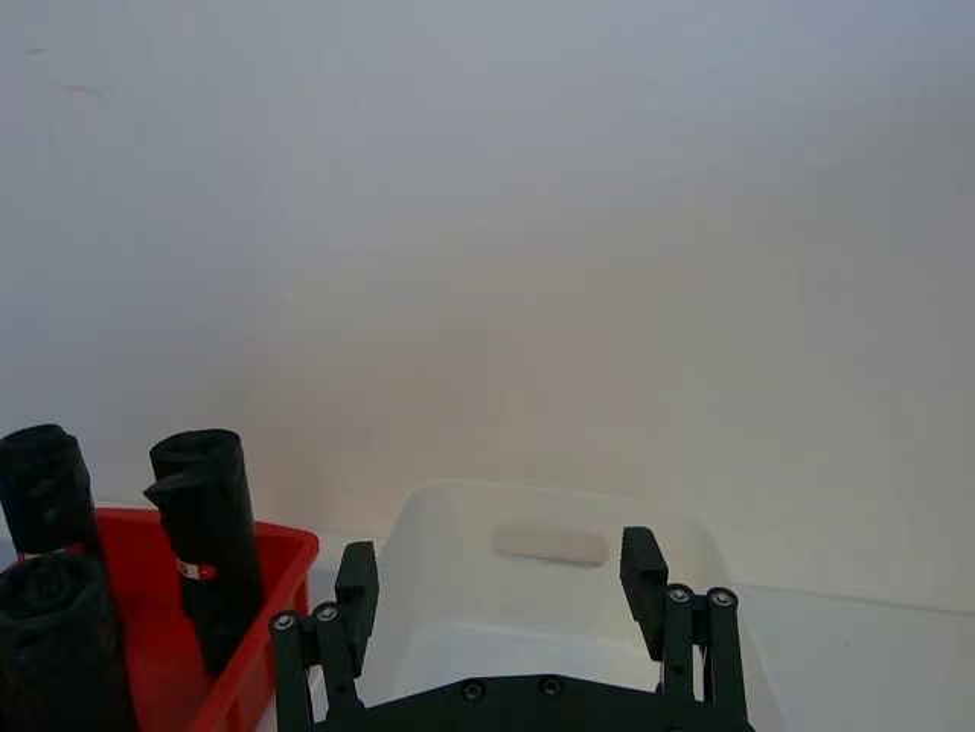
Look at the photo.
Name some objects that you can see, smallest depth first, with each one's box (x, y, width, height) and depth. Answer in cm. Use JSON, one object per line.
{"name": "black plastic bag roll", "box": [0, 554, 139, 178], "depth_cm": 22.1}
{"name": "black plastic bag roll", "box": [145, 430, 119, 246], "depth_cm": 32.2}
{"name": "black plastic bag roll", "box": [0, 424, 104, 134], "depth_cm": 33.1}
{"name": "red plastic bin", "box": [98, 509, 220, 223], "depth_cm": 37.5}
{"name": "white plastic bin", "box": [360, 482, 426, 250], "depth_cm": 41.9}

